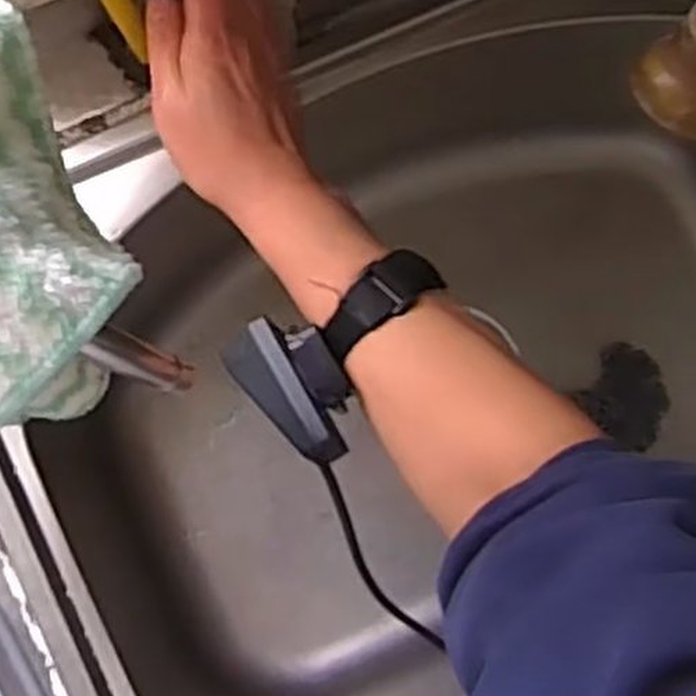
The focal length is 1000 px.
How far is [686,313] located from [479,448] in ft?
1.360

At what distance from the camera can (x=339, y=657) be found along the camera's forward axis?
728mm

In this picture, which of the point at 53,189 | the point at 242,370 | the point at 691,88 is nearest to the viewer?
the point at 53,189

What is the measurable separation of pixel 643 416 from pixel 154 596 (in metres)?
0.370

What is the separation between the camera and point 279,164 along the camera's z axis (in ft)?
1.540

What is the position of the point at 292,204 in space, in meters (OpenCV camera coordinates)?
(-0.025, -0.066, 0.462)

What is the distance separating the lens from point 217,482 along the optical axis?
74.9cm

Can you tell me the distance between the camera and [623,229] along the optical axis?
0.760m

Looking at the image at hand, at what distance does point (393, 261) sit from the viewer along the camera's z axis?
45.4 centimetres

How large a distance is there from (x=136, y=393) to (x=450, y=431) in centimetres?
35.6

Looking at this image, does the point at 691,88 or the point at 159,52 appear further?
the point at 159,52

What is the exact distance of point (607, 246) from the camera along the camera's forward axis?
763 mm

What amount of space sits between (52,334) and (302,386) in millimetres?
208

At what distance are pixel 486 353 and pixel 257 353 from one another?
0.105 meters

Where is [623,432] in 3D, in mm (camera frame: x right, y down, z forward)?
(203, 62, 728)

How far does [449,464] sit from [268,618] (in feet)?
1.211

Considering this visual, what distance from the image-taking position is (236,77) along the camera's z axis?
1.563ft

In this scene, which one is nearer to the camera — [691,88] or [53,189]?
[53,189]

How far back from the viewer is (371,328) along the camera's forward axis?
0.442 m

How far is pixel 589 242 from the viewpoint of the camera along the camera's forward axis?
764 mm

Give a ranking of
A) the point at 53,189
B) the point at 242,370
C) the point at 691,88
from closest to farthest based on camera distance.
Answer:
1. the point at 53,189
2. the point at 691,88
3. the point at 242,370

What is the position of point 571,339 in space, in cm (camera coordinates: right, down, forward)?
(17.5, -0.7, 77.6)
